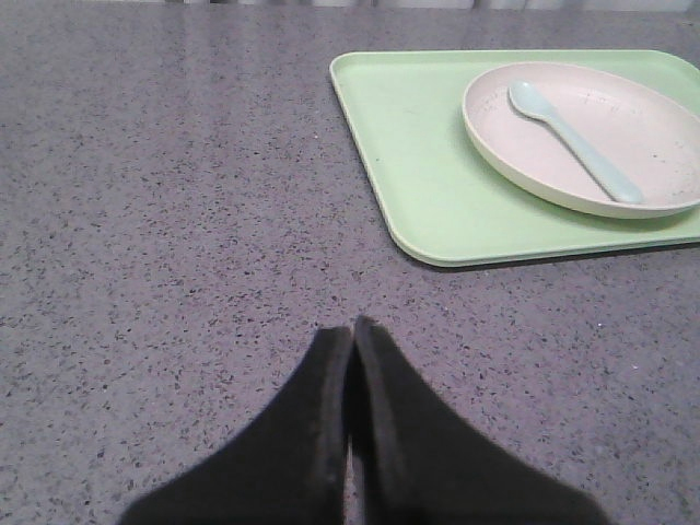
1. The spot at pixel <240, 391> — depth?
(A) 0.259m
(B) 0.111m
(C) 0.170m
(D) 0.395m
(A) 0.259m
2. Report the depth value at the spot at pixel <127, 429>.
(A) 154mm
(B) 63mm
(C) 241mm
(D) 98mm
(C) 241mm
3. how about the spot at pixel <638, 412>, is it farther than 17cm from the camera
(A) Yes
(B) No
(A) Yes
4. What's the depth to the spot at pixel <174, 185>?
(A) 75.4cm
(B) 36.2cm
(B) 36.2cm
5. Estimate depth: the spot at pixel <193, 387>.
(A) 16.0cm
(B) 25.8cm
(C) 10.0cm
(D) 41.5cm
(B) 25.8cm
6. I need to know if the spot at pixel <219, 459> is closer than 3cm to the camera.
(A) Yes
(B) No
(B) No
